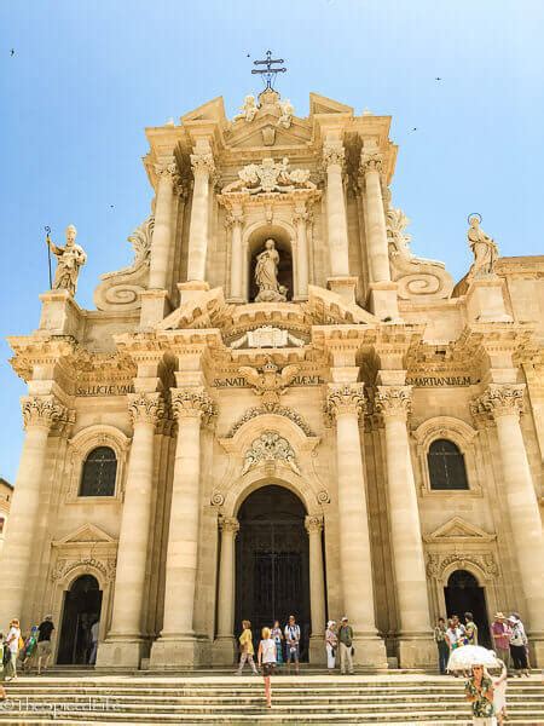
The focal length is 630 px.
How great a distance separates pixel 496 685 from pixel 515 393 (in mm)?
12493

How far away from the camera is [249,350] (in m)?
21.0

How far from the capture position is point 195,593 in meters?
18.3

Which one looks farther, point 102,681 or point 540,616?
point 540,616

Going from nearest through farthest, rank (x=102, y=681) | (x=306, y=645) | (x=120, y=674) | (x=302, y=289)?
(x=102, y=681) < (x=120, y=674) < (x=306, y=645) < (x=302, y=289)

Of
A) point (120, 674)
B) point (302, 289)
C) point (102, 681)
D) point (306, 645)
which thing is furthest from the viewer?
point (302, 289)

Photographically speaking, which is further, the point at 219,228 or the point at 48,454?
the point at 219,228

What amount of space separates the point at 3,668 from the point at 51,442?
8.04 m

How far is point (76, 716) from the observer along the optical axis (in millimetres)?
11844

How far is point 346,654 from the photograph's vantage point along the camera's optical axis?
616 inches

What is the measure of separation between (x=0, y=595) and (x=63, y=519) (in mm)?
2896

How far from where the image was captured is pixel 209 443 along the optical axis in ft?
67.1

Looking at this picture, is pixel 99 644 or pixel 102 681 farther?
pixel 99 644

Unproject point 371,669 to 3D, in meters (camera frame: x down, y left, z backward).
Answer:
(7.75, -2.52, -16.02)

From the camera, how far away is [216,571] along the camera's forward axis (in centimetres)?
1930

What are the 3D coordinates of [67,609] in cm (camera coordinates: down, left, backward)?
(766, 638, -1970)

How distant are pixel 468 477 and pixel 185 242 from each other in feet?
45.1

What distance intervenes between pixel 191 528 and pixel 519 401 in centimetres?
1057

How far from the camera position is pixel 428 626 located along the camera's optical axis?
16984 millimetres

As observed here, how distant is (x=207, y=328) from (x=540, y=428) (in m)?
11.3

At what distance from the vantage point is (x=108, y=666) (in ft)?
56.0

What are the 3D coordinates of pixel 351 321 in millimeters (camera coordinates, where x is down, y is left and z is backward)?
(-1342, -2548, -20375)

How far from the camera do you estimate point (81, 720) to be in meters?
11.7
